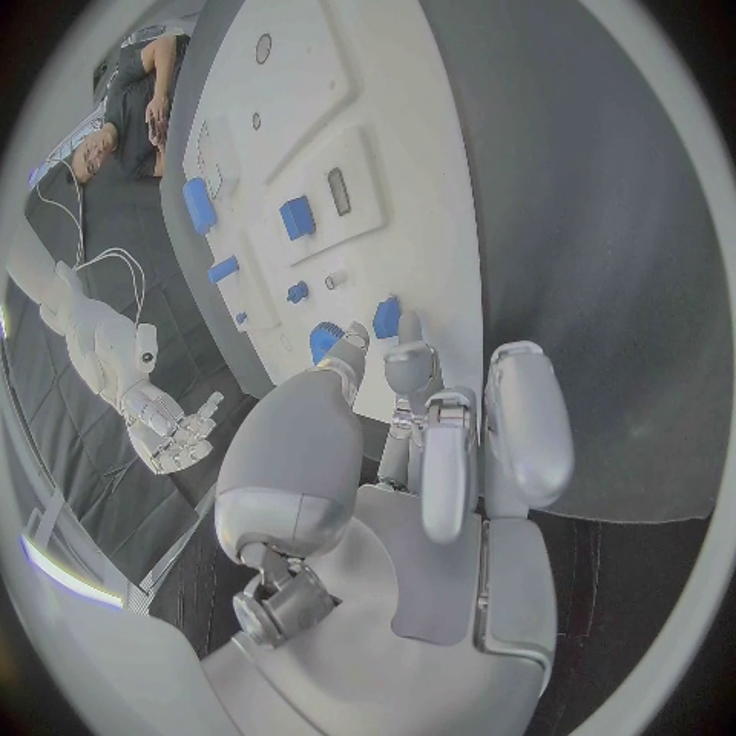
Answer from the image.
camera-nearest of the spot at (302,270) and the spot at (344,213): the spot at (344,213)
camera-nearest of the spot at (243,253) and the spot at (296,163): the spot at (296,163)
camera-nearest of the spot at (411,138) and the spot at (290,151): the spot at (411,138)
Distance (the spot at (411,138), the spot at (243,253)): 8.2 in
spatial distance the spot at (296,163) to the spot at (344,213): 2.2 in
